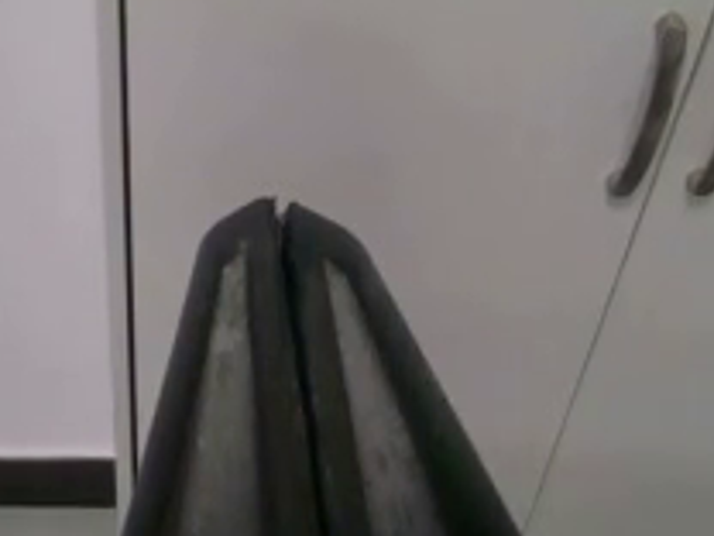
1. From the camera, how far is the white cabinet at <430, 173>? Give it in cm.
Around 55.9 centimeters
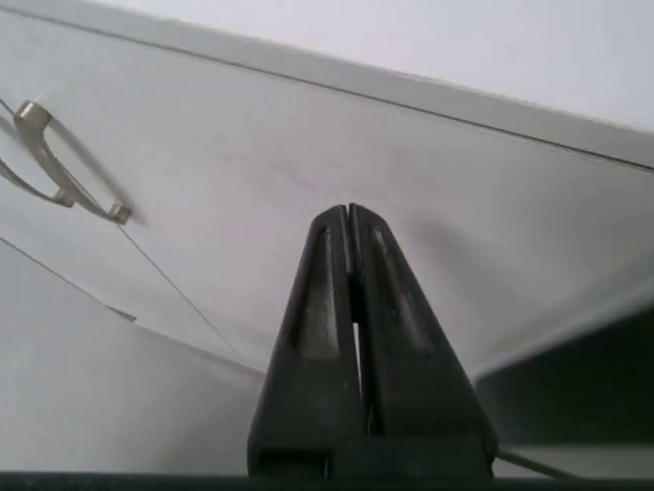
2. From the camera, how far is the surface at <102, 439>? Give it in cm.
Around 87.8 centimeters
